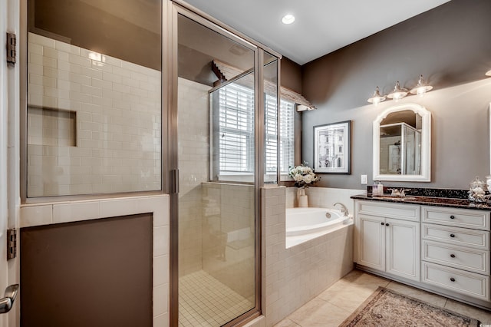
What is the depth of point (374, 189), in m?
2.811
